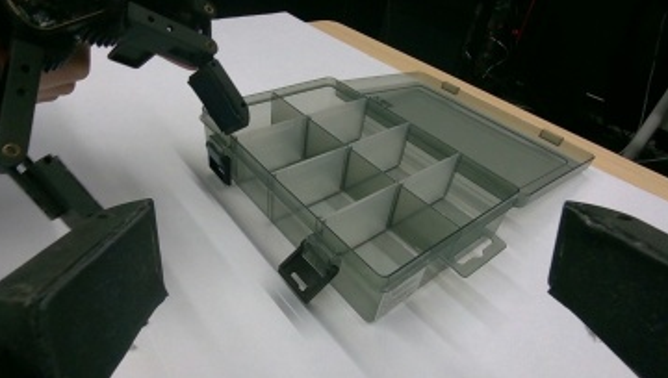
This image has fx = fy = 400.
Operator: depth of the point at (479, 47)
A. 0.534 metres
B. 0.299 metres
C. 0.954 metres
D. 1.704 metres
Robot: D. 1.704 metres
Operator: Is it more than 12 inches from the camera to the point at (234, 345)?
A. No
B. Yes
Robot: A. No
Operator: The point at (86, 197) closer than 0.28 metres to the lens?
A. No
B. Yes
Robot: B. Yes
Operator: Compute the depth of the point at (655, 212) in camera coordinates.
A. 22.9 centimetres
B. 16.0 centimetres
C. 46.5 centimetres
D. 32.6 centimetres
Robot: D. 32.6 centimetres
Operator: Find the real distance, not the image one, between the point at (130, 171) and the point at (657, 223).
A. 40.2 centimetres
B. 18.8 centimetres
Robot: A. 40.2 centimetres
